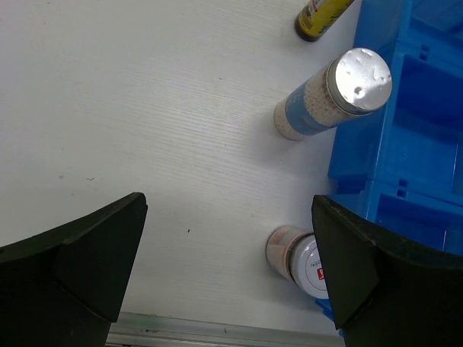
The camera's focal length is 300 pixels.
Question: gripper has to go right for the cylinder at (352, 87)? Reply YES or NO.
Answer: YES

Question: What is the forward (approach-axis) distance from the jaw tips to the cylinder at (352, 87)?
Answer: 0.130 m

